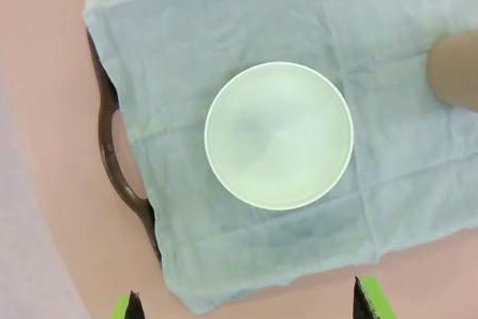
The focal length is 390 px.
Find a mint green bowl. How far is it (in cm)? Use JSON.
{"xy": [280, 136], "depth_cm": 34.0}
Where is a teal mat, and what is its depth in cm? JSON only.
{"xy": [375, 6], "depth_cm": 31.9}
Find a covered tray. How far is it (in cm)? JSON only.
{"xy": [109, 148], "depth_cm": 31.7}
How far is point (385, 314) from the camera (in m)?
0.115
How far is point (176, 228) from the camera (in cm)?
35.7
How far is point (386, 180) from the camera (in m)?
0.356
